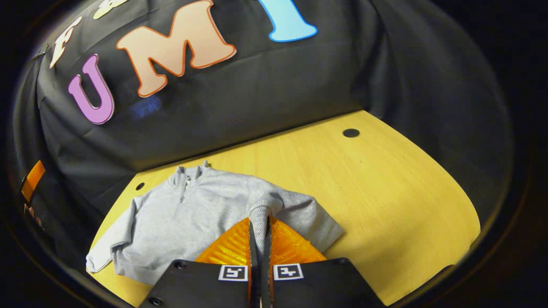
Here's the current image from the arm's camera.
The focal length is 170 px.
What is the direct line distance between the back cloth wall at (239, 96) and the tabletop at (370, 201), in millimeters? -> Roughly 516 millimeters
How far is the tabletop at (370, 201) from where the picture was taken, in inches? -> Roughly 10.9 inches
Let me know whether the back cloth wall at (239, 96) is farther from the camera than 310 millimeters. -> Yes
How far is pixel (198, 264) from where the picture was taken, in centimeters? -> Roughly 6.4 centimeters
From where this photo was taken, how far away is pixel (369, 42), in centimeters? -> Roughly 45.8 centimeters
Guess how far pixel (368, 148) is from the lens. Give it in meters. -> Roughly 0.406 meters
